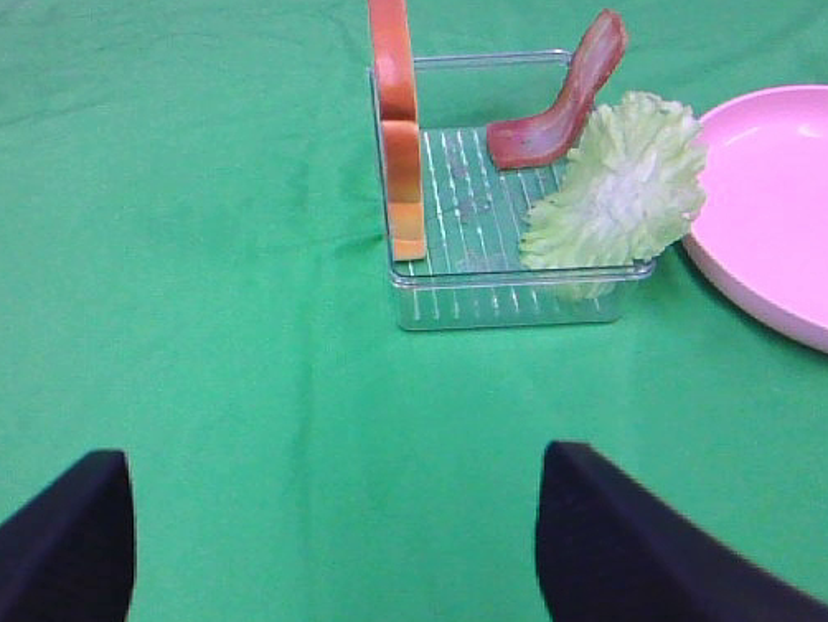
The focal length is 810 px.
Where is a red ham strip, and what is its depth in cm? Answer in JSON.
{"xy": [559, 103], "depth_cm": 53.0}
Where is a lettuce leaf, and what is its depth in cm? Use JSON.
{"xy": [625, 187], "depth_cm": 44.0}
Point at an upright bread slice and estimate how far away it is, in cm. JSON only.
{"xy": [395, 111], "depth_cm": 40.3}
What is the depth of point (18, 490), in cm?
39.3
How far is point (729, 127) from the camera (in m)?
0.515
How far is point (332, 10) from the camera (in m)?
0.658
